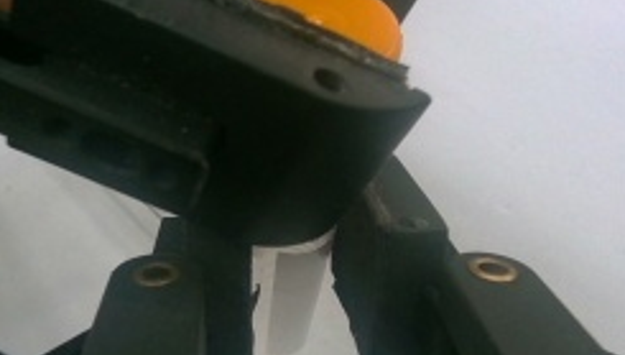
The range from the camera to the spot at column 585, row 231 is 226 millimeters.
The range from the camera to the spot at column 514, row 95 is 275 millimeters.
The range from the camera to the spot at column 559, row 93 is 278 millimeters.
The range from the camera to the spot at column 570, row 271 is 214 millimeters.
The range from the camera to the spot at column 200, row 236 is 86 millimeters.
